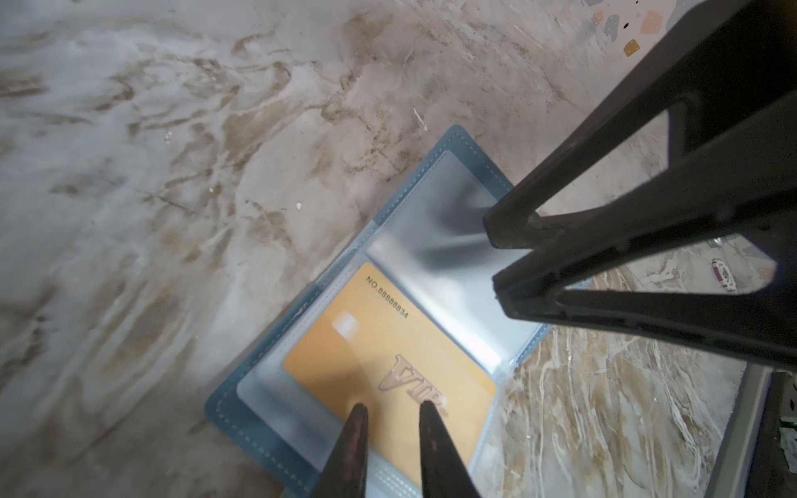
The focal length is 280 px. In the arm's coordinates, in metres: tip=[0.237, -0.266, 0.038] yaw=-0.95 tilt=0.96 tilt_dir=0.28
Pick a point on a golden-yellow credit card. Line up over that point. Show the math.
Golden-yellow credit card: pixel (372, 355)
Spot straight below the gripper: (371, 420)
Offset right in the picture ≈ -0.001 m
Offset up in the picture ≈ 0.023 m
Picture right, in the arm's axes = (cos(yaw), sin(yaw)) = (cos(-0.95), sin(-0.95)) = (0.582, -0.813)
Picture up, in the arm's axes = (-sin(yaw), cos(yaw)) = (0.813, 0.582)
Move = offset right · picture right + offset up · picture up = -0.001 · (0.582, -0.813) + 0.023 · (0.813, 0.582) = (0.018, 0.014) m
Target = tip + move = (0.237, -0.266) + (0.018, 0.014) = (0.255, -0.252) m
Length of the move = √(0.018² + 0.014²) = 0.023 m
Lined up already (within 0.02 m)? 0.023 ≥ 0.02, so no
